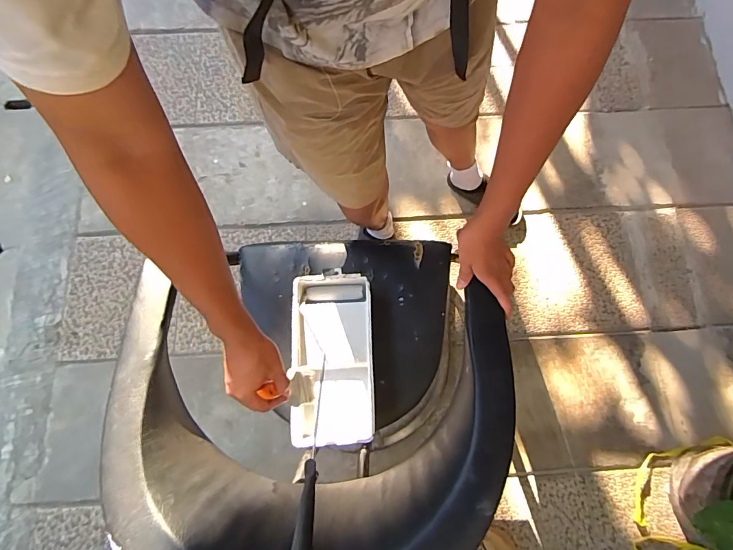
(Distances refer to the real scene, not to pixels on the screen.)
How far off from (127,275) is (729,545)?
1717 millimetres

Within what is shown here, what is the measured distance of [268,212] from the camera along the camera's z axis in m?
1.483

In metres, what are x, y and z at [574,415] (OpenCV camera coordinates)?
(0.646, 0.435, 1.209)

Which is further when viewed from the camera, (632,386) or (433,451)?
(632,386)

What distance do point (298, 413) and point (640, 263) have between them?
120.7 centimetres

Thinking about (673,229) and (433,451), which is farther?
(673,229)

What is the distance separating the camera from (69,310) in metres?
1.437

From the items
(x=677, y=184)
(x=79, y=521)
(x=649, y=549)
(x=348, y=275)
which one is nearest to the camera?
(x=348, y=275)

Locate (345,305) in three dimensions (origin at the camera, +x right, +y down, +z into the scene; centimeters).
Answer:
(-3.9, 6.3, 86.6)

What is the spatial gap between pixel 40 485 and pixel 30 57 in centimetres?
143.9

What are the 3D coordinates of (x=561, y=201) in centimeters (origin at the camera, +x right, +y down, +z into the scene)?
(68.7, -25.7, 138.0)

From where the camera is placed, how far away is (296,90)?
0.541 m

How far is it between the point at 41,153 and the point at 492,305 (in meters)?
1.872

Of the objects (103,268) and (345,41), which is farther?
(103,268)

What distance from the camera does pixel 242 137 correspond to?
154.7 centimetres

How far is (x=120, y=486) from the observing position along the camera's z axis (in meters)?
0.542

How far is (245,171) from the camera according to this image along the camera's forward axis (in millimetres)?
1515

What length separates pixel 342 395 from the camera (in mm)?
837

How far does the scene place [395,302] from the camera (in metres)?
0.894

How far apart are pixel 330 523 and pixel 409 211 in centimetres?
103.4

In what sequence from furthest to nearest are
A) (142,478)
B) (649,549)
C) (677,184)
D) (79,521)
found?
(677,184) > (79,521) > (649,549) > (142,478)

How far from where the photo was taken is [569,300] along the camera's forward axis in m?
1.300

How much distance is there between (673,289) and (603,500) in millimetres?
706
